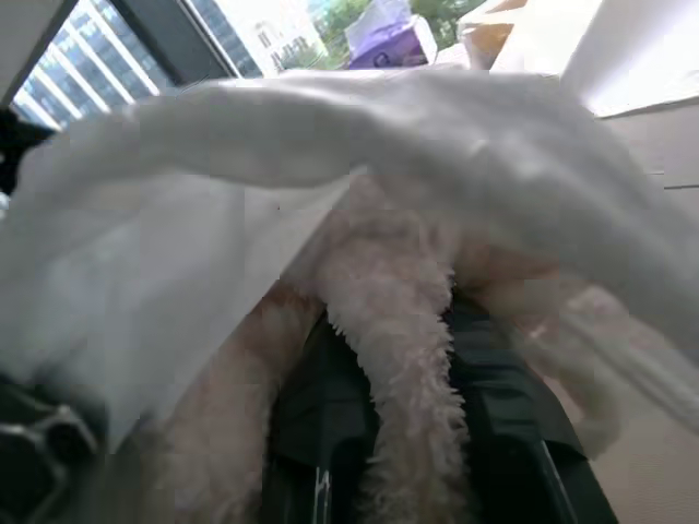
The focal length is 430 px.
> Estimate the distance from the camera to the spot at (478, 481). Use meters. Answer in JSON.
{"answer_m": 0.053}
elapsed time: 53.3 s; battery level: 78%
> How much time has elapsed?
The elapsed time is 53.3 s.
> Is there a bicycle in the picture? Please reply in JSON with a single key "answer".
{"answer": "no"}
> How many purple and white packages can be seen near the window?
Just one
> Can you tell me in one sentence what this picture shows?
A close-up view of black gripper jaws around pale, fluffy material, with a blurry whitish sheet or bag in front and a window behind.
